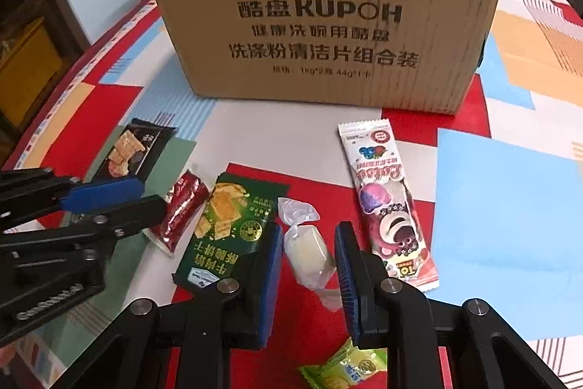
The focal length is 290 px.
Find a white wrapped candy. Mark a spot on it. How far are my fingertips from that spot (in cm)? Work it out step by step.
Where the fingertips would meet: at (310, 232), depth ~ 12.9 cm
White wrapped candy: at (307, 252), depth ~ 11.2 cm
Forward = object depth - fingertip depth = 11.2 - 12.9 = -1.7 cm
Right of the fingertips ~ -0.2 cm
Down from the fingertips ~ 0.4 cm
Total distance = sqrt(forward**2 + right**2 + down**2) = sqrt((-1.7)**2 + (-0.2)**2 + 0.4**2) = 1.8 cm
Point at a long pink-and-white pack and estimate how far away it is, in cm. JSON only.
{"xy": [380, 195], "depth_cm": 18.0}
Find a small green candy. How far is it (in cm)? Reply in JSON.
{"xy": [347, 370], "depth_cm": 11.9}
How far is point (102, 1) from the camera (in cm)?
75.8
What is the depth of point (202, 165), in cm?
21.8
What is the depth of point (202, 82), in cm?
23.7
